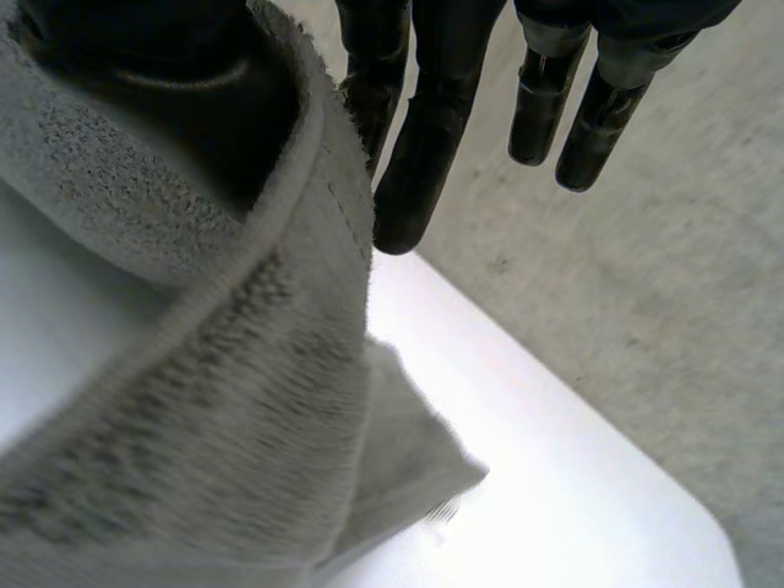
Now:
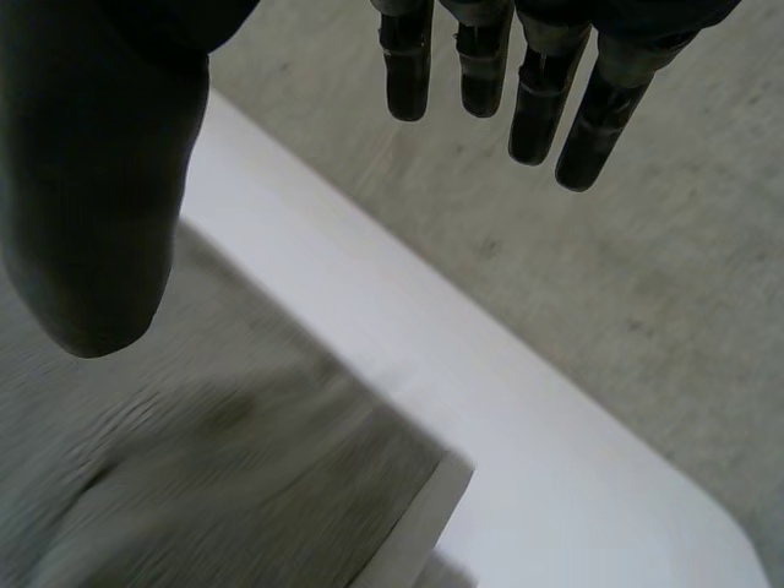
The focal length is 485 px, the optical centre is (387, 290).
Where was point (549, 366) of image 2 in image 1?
[553, 376]
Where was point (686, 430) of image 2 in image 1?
[676, 438]
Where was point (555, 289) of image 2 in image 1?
[560, 306]
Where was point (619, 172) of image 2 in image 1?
[621, 201]
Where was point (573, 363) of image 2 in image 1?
[575, 373]
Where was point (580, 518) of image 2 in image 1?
[568, 514]
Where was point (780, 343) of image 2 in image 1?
[764, 363]
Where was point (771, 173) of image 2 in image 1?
[760, 208]
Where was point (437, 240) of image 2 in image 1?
[454, 256]
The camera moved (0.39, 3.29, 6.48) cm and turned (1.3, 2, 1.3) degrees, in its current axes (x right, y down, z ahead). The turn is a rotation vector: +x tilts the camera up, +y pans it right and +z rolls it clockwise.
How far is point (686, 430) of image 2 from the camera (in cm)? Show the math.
Same point in image 1: (676, 438)
Lens distortion: small
Without the rotation = (676, 438) rotated by (-1.3, -2, -1.3) degrees = (659, 441)
Shift in x = 659 - 686 = -27 px
Pixels from centre = 659 - 387 = 272 px
Depth = (focal length * move right - pixels from centre * move ahead) / shift = (485 * 0.39 - 272 * 6.48) / (-27) = (189.15 - 1762.56) / (-27) = -1573.41 / (-27) = 58.3 cm
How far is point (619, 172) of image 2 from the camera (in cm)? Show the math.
Same point in image 1: (621, 201)
Lens distortion: small
Without the rotation = (621, 201) rotated by (-1.3, -2, -1.3) degrees = (598, 209)
Shift in y = 209 - 172 = 37 px
Pixels from centre = 209 - 290 = -81 px
Depth = (focal length * move down - pixels from centre * move ahead) / shift = (485 * 3.29 - (-81) * 6.48) / 37 = (1595.65 - (-524.88)) / 37 = 2120.53 / 37 = 57.3 cm
